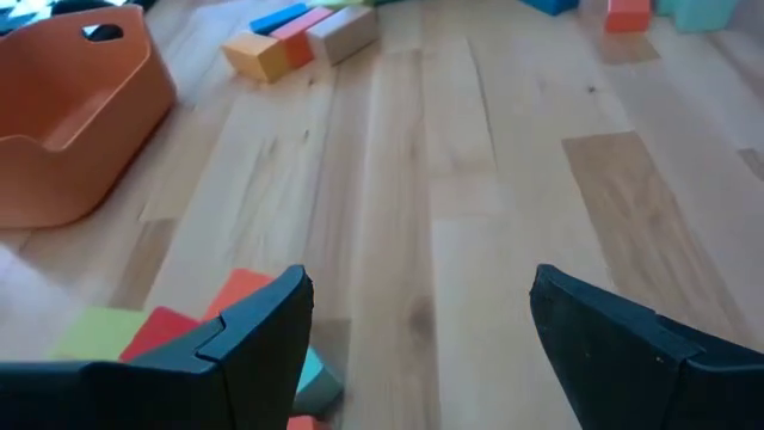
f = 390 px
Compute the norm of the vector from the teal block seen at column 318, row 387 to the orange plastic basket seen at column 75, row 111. They're about 422 mm apart.
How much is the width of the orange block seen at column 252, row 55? Around 40 mm across.
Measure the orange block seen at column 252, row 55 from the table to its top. I'd say 31 mm.
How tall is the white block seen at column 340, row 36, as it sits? It stands 31 mm high.
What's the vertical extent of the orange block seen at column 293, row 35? It stands 32 mm high.
